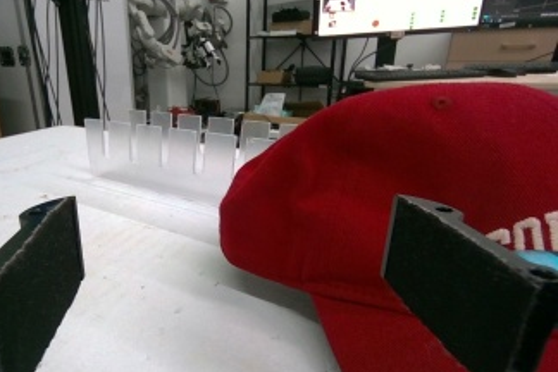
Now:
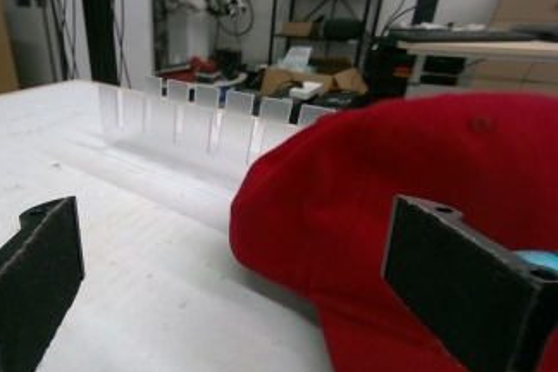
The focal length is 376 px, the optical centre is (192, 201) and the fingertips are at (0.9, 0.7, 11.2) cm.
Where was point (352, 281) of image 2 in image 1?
[343, 264]
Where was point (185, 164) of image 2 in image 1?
[171, 188]
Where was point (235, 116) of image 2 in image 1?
[217, 135]
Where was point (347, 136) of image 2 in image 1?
[324, 128]
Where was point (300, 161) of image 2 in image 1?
[282, 154]
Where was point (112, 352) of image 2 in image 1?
[108, 357]
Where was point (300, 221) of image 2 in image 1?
[287, 212]
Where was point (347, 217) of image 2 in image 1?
[331, 204]
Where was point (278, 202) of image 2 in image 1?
[265, 197]
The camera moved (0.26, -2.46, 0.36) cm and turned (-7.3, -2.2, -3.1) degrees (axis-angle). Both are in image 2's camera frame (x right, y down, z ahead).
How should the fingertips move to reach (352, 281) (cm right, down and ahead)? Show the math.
Match in image 1: (343, 264)
Lens distortion: small
With the camera's turn undone = (343, 264) rotated by (7.3, 2.2, 3.1) degrees = (355, 225)
Parallax in y = 225 - 281 = -56 px
Pixels from centre = 225 - 201 = 24 px
Depth = (focal length * move down - pixels from centre * move ahead) / parallax = (376 * (-2.46) - 24 * 0.36) / (-56) = (-924.96 - 8.64) / (-56) = -933.6 / (-56) = 16.7 cm
Right of the camera = (x - centre x) * depth / focal length = (352 - 192) * 16.7 / 376 = 7.1 cm
Down from the camera = (y - centre y) * depth / focal length = (281 - 201) * 16.7 / 376 = 3.6 cm
Offset = (right, down, depth) - fingertips = (7.1, 3.6, 16.7) - (0.9, 0.7, 11.2) = (6.2, 2.9, 5.5) cm
Between the fingers? no
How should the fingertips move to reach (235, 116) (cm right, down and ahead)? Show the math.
Match in image 1: (217, 135)
Lens distortion: small
With the camera's turn undone = (217, 135) rotated by (7.3, 2.2, 3.1) degrees = (238, 86)
Parallax in y = 86 - 116 = -30 px
Pixels from centre = 86 - 201 = -115 px
Depth = (focal length * move down - pixels from centre * move ahead) / parallax = (376 * (-2.46) - (-115) * 0.36) / (-30) = (-924.96 - (-41.4)) / (-30) = -883.56 / (-30) = 29.5 cm
Right of the camera = (x - centre x) * depth / focal length = (235 - 192) * 29.5 / 376 = 3.4 cm
Down from the camera = (y - centre y) * depth / focal length = (116 - 201) * 29.5 / 376 = -6.7 cm
Offset = (right, down, depth) - fingertips = (3.4, -6.7, 29.5) - (0.9, 0.7, 11.2) = (2.5, -7.4, 18.3) cm
Between the fingers? no
